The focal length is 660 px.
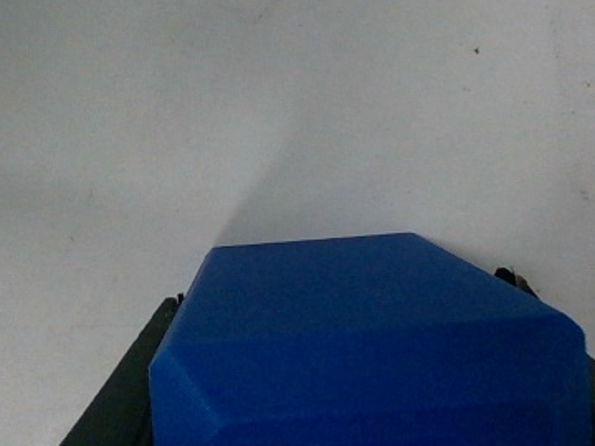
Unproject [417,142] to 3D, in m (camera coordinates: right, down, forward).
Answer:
(0.024, -0.016, 0.132)

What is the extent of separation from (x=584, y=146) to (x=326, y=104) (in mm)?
53

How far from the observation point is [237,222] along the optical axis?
13.1cm

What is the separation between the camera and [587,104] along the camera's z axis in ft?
0.44

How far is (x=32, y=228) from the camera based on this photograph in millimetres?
129

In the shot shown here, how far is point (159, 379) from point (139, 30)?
0.263 ft

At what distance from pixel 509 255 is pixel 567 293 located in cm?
1.4

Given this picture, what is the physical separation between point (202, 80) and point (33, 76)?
0.110 feet

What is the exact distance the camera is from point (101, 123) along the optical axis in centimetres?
12.8

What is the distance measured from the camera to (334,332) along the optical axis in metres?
0.07

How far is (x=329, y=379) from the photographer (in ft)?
0.21

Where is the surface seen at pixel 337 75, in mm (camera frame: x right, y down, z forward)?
(8, -30, 130)

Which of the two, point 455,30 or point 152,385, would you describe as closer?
point 152,385

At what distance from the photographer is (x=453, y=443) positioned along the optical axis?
0.06 metres

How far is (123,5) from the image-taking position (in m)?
0.13

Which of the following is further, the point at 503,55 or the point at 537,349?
the point at 503,55

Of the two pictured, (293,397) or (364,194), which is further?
(364,194)

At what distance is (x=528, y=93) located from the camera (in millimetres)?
134

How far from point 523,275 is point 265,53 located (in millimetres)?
69

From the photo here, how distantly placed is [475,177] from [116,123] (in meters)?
0.07

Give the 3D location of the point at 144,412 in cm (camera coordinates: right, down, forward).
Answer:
(-1.8, 2.1, 7.6)
